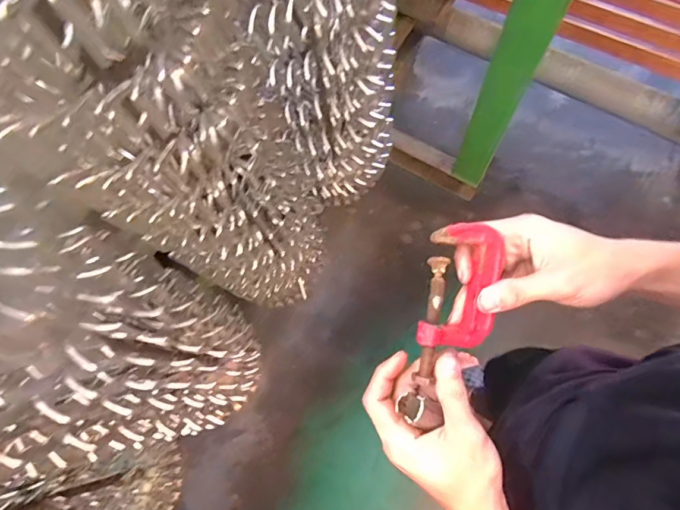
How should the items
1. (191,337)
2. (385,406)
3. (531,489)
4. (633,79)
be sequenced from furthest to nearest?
(633,79), (191,337), (531,489), (385,406)

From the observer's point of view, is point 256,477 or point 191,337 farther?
point 256,477

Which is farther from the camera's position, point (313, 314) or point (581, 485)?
point (313, 314)

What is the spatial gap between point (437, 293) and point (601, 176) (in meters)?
1.541

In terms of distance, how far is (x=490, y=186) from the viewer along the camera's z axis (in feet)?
4.756

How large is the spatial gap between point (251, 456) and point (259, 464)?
0.039 metres

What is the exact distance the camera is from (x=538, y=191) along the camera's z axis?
58.96 inches

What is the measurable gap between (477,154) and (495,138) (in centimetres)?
6.7

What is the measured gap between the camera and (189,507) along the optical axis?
4.364ft

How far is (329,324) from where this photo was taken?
141.6 centimetres

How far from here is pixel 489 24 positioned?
1.430 metres

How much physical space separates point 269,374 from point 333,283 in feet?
1.284

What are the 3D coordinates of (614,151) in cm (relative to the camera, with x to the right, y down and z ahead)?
(102.3, -38.7, 155.0)

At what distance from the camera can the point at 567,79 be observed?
1396 millimetres

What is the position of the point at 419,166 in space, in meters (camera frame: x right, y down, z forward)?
(0.236, -0.262, 1.234)

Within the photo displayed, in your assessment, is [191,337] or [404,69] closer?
[191,337]

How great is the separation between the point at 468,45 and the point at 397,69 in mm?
333

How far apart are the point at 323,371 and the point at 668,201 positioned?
4.466 ft

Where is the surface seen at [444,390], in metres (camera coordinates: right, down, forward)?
(0.076, 0.098, 0.300)

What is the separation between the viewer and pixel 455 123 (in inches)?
64.73

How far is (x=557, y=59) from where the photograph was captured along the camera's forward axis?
1.345 meters

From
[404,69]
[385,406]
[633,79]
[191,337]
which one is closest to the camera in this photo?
[385,406]

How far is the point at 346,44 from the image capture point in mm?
505
